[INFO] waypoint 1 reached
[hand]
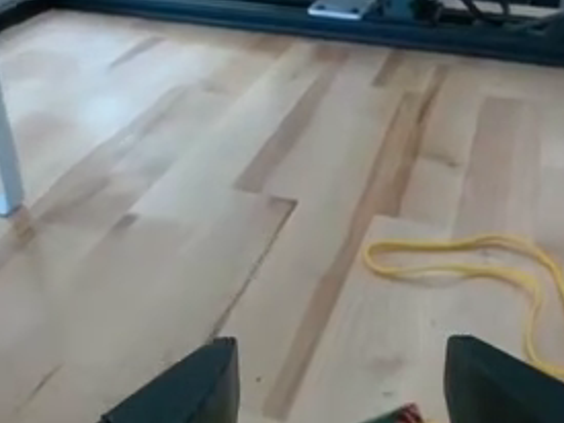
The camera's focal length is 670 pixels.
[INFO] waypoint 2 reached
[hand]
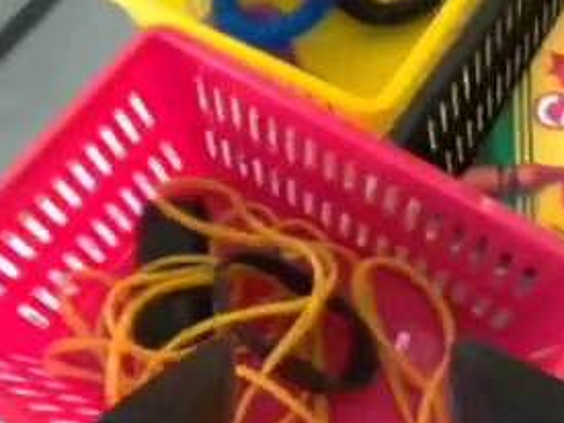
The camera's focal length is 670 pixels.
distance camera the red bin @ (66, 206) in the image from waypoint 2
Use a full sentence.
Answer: The depth of the red bin @ (66, 206) in the image from waypoint 2 is 0.196 m.
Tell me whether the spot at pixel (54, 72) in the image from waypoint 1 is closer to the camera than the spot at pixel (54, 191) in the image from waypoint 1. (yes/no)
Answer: no
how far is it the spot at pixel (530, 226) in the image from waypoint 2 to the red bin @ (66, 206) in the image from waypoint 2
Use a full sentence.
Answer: The Euclidean distance from the spot at pixel (530, 226) in the image from waypoint 2 to the red bin @ (66, 206) in the image from waypoint 2 measures 0.128 m.
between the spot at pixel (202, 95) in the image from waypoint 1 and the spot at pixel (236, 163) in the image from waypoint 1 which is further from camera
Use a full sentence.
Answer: Between the spot at pixel (202, 95) in the image from waypoint 1 and the spot at pixel (236, 163) in the image from waypoint 1, the more distant from the lens is the spot at pixel (202, 95) in the image from waypoint 1.
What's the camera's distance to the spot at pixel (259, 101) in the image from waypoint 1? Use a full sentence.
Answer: Measured from the camera, the spot at pixel (259, 101) in the image from waypoint 1 is 0.496 m away.
